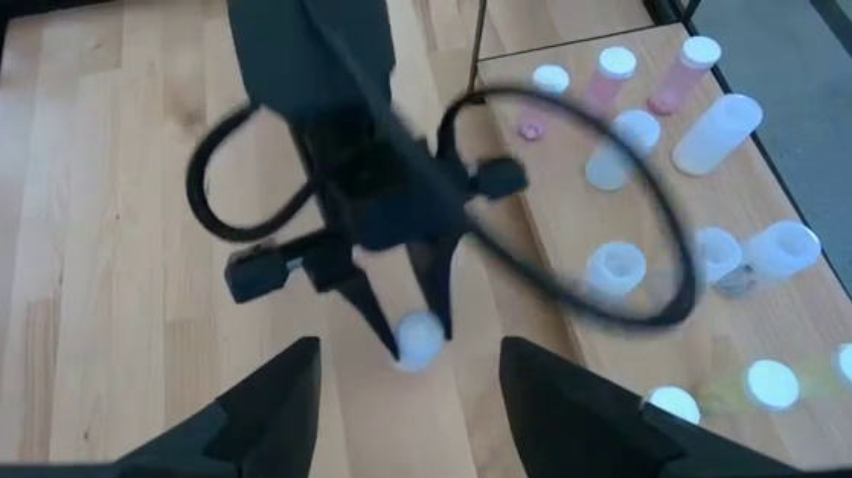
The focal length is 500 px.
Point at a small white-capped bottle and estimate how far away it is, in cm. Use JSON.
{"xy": [784, 248], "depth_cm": 30.7}
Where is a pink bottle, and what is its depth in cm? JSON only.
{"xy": [698, 55], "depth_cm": 36.6}
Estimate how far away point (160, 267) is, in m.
0.451
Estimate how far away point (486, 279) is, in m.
0.423
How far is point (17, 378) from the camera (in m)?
0.421
